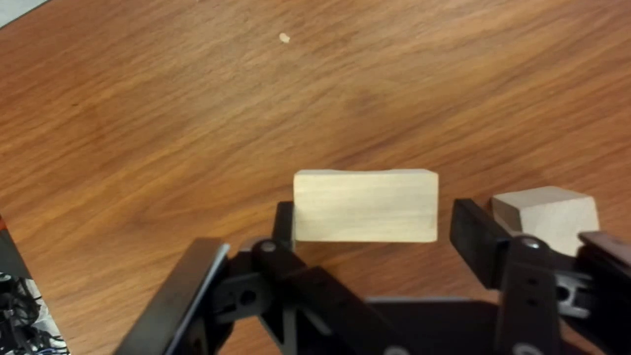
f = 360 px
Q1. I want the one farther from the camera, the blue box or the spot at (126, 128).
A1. can't see any blue box

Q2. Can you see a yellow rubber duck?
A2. no

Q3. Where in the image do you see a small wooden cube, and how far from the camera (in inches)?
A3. (560, 217), 5.4 inches

